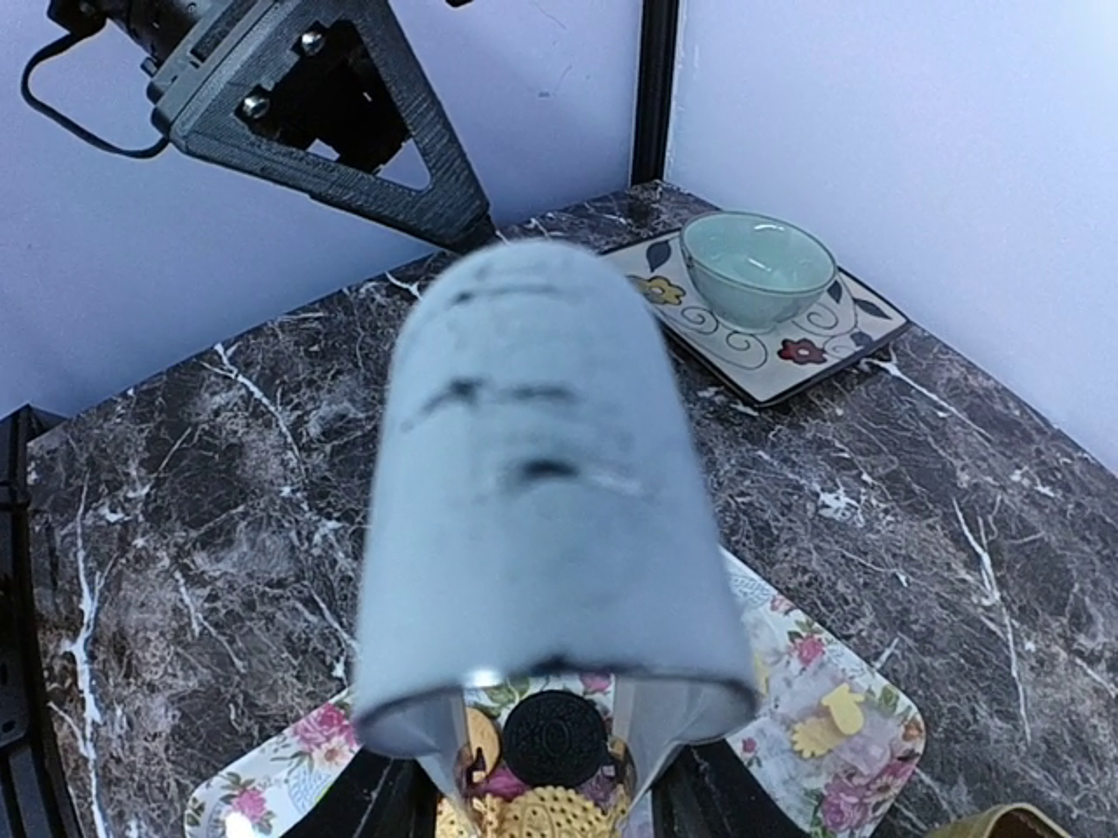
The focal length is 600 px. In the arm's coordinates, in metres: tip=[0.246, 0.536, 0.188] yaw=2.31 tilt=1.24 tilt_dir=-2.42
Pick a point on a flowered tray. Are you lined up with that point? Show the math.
Flowered tray: pixel (835, 793)
Going straight down, the gripper lands at: (537, 822)
Error right in the picture ≈ 0.137 m
Error up in the picture ≈ 0.002 m
Picture right, in the arm's axes = (cos(yaw), sin(yaw)) = (cos(2.31), sin(2.31)) = (-0.674, 0.739)
Picture up, in the arm's axes = (-sin(yaw), cos(yaw)) = (-0.739, -0.674)
Move = error right * picture right + error up * picture up = 0.137 * (-0.674, 0.739) + 0.002 * (-0.739, -0.674) = (-0.094, 0.100) m
Target = tip + move = (0.246, 0.536) + (-0.094, 0.100) = (0.152, 0.636) m
Distance to move = sqrt((-0.094)^2 + 0.100^2) = 0.137 m
Lined up (within 0.02 m)? 0.137 >= 0.02, so no
